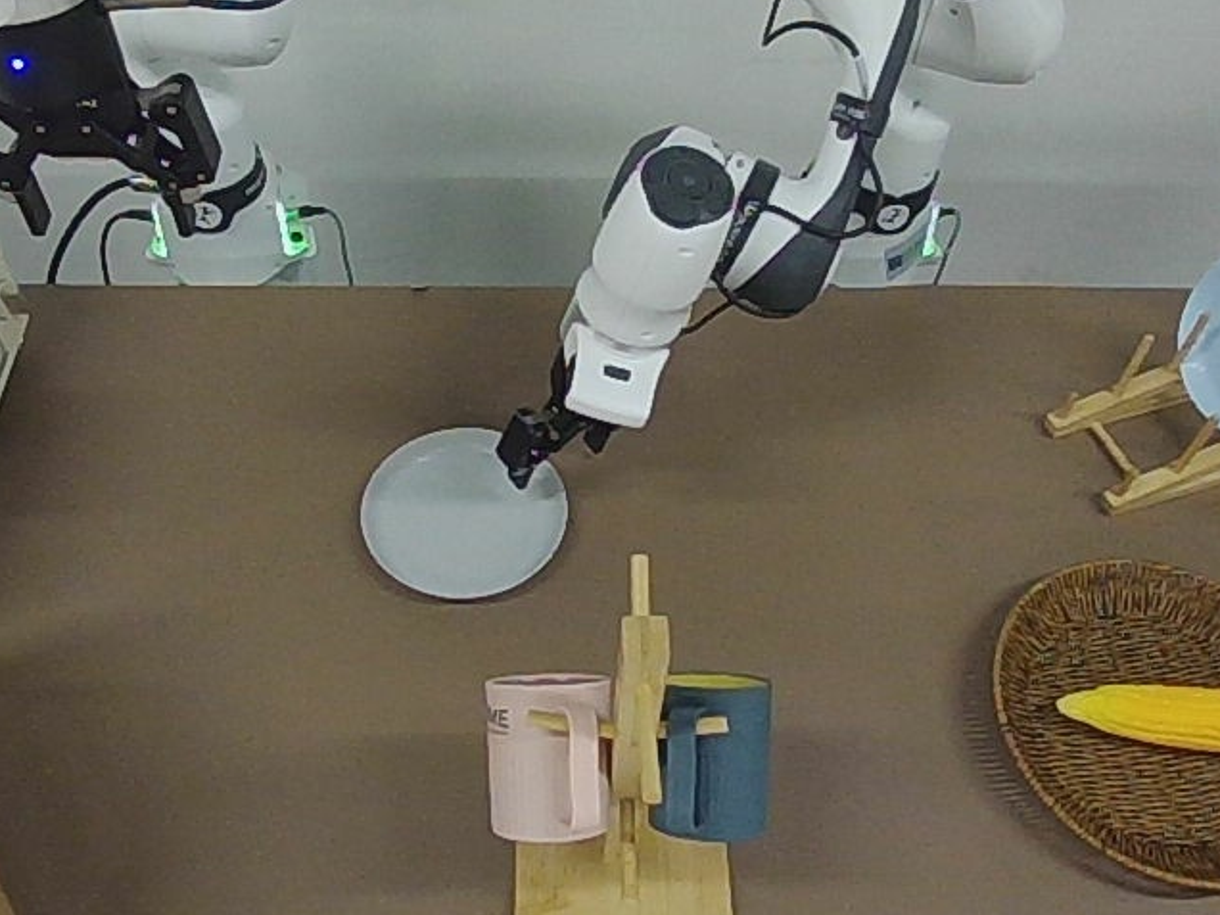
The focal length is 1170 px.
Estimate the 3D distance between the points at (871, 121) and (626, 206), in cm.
20.2
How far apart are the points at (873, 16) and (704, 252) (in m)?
0.212
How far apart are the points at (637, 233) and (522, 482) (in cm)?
30.1
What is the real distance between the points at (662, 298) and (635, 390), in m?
0.080
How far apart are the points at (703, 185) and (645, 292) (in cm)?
8.5
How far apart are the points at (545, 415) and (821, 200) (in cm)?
28.2
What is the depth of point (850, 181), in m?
0.887
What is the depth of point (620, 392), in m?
0.900
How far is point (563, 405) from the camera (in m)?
0.986
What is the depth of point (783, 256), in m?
0.894
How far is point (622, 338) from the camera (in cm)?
89.5
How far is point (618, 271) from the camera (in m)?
0.854
